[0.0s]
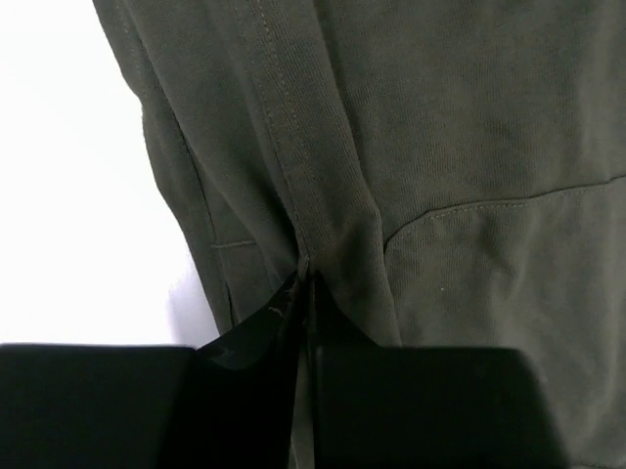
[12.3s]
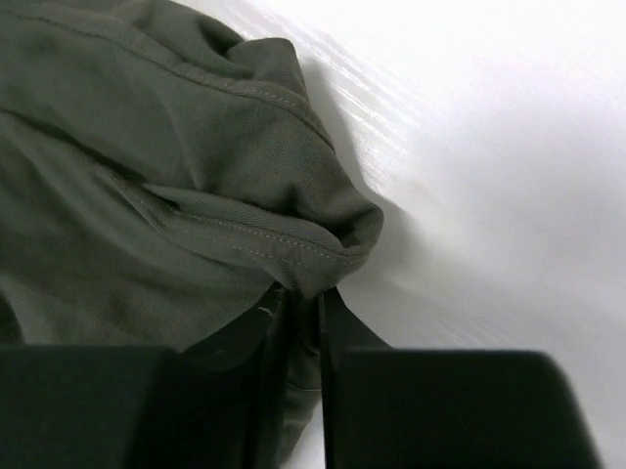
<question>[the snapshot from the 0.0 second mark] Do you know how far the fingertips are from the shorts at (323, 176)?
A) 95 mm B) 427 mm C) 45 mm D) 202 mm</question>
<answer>C</answer>
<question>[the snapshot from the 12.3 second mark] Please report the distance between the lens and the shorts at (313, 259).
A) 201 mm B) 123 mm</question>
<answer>B</answer>
